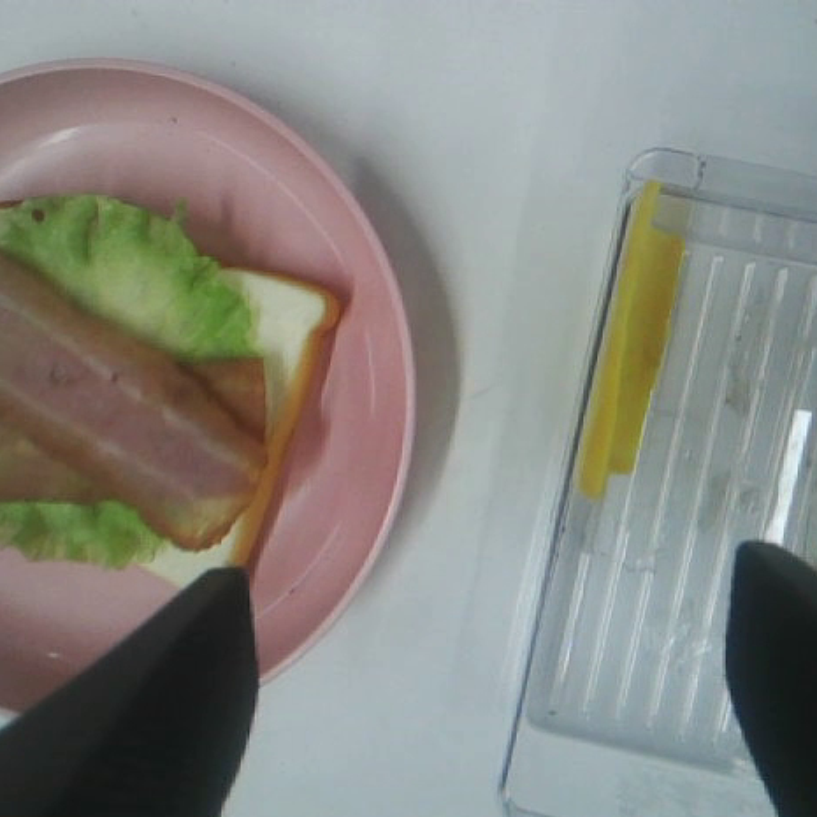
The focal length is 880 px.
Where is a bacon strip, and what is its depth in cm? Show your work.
Pixel: (106, 403)
Edges: (32, 438), (108, 324)
Apparent span = sqrt((108 - 32)**2 + (438 - 324)**2) = 137 px
Physical span ~ 4.3 cm
Distance = focal length * physical span / apparent span = 880 * 4.3 / 137 = 27.6 cm
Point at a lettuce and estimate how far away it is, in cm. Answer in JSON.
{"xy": [125, 262], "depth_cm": 27.9}
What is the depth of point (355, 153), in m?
0.302
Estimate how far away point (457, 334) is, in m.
0.302
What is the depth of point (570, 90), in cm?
29.6
